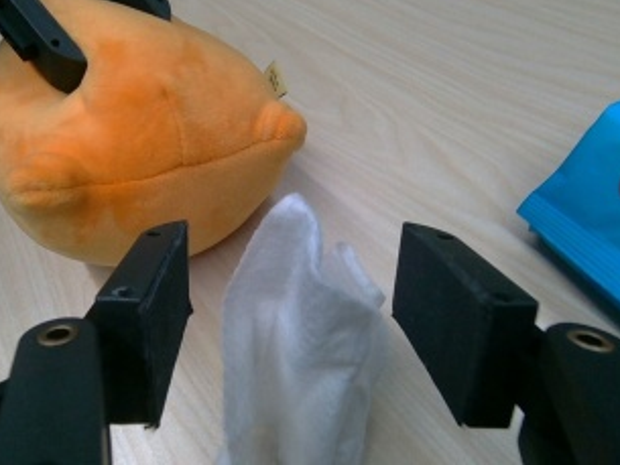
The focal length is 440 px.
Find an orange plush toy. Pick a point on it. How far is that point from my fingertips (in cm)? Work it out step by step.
Where the fingertips would meet: pixel (284, 247), depth ≈ 11.2 cm
Orange plush toy: pixel (153, 149), depth ≈ 15.6 cm
Forward = object depth − fingertip depth = 15.6 − 11.2 = 4.4 cm
Right of the fingertips ≈ -4.3 cm
Down from the fingertips ≈ -3.2 cm
Total distance = √(forward² + right² + down²) = √(4.4² + (-4.3)² + (-3.2)²) = 6.9 cm
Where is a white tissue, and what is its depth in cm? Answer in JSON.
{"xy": [305, 329], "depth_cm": 11.2}
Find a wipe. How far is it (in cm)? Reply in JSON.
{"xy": [600, 212], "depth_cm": 15.8}
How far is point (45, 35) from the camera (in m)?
0.15
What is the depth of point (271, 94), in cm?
18.1
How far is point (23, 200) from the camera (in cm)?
14.8
